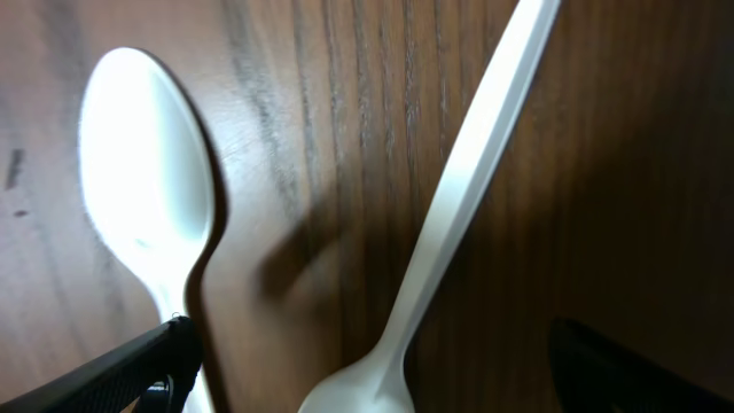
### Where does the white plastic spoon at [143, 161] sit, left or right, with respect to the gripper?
Left

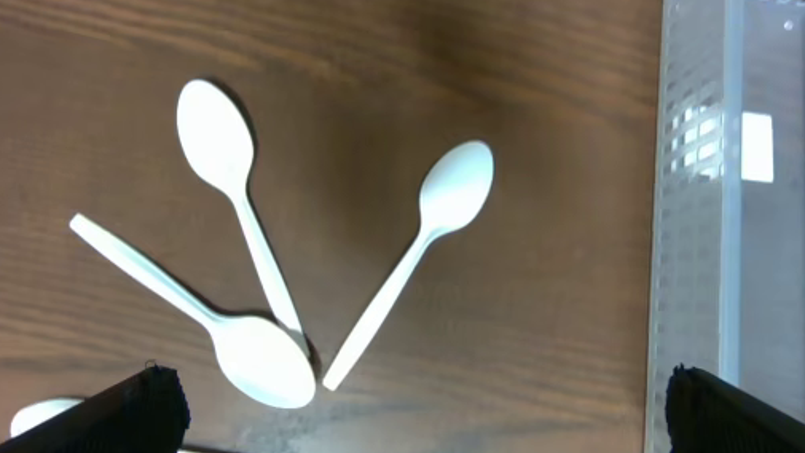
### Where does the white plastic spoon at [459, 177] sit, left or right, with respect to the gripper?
Right

